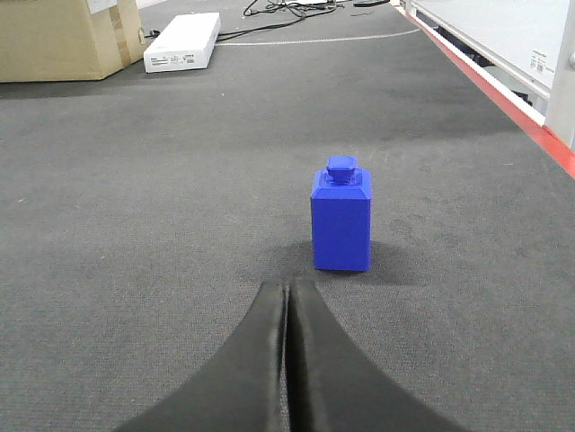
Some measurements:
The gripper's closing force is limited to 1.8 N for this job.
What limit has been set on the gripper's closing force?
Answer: The closing force is limited to 1.8 N.
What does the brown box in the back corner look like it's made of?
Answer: It seems to be made of cardboard.
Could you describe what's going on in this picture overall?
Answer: A solid blue, bottle-like object with a squared body stands on a dark grey surface, with a dark pointed shape reaching in from the bottom edge. Towards the back are a brown box, a white rectangular object and some black cables. A red strip and a white panel run along the right side.
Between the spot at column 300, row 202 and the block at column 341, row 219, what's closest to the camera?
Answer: That's the block at column 341, row 219.
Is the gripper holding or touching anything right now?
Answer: Nothing that can be seen.
